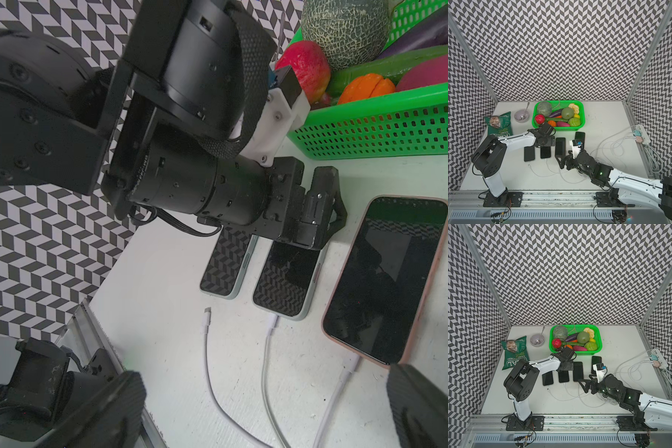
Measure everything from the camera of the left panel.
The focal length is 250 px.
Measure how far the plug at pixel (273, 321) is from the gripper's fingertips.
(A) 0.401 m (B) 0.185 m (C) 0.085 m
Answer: B
